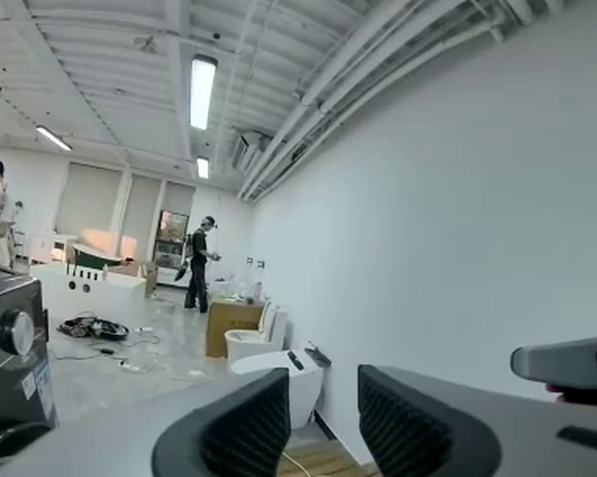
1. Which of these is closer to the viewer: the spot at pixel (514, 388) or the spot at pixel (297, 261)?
spot at pixel (514, 388)
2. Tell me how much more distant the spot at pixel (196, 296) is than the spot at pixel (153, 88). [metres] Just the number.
1.65
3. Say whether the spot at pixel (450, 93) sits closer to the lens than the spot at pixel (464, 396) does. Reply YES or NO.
NO
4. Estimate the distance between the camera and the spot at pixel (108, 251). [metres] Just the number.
4.14
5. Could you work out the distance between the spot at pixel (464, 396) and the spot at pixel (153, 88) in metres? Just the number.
3.32
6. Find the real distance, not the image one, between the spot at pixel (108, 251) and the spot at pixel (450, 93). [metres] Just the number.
5.67
